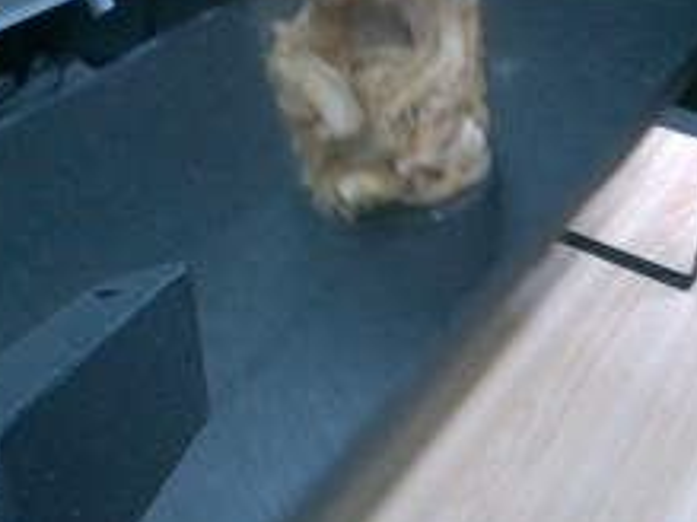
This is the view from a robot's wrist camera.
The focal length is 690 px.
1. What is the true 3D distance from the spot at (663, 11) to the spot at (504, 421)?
237 mm
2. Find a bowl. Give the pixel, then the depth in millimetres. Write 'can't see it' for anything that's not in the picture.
can't see it
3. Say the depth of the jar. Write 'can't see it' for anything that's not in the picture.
186 mm
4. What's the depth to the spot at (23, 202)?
274 mm
